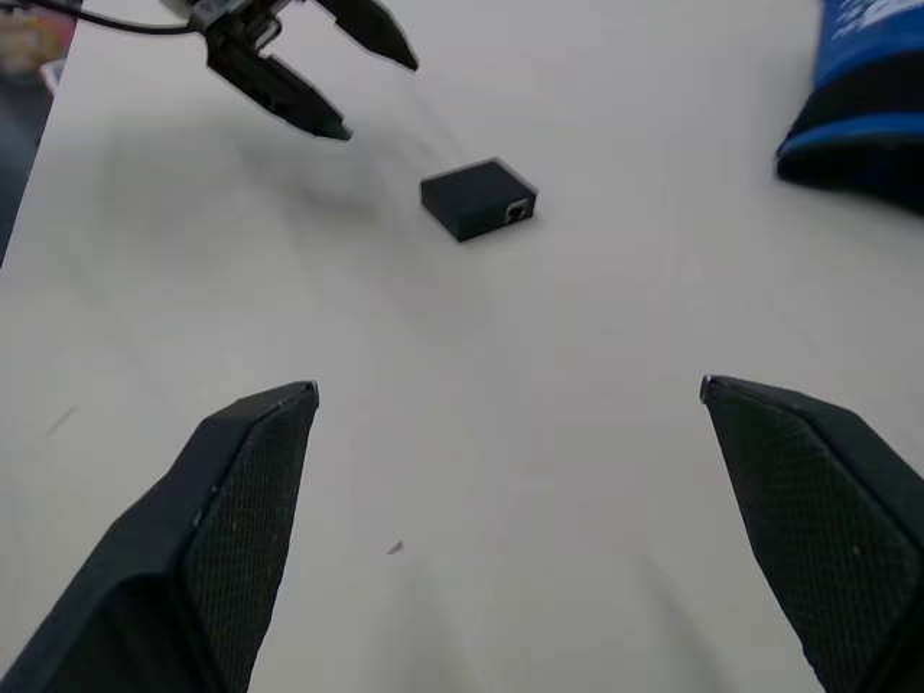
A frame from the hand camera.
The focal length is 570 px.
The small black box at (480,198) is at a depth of 0.33 metres.
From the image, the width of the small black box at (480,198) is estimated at 0.06 metres.
